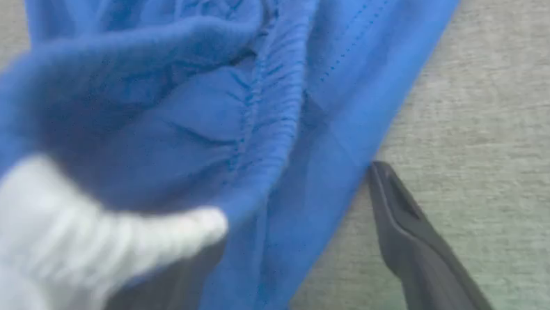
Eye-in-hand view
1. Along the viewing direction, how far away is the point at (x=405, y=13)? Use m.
0.108 m
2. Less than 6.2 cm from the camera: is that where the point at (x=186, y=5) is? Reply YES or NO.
NO
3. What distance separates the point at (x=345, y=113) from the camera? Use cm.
10.5 cm
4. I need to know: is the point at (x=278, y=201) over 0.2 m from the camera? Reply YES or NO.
NO
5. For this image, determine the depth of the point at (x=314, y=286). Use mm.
108 mm
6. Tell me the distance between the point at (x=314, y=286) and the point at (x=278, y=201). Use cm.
2.8 cm
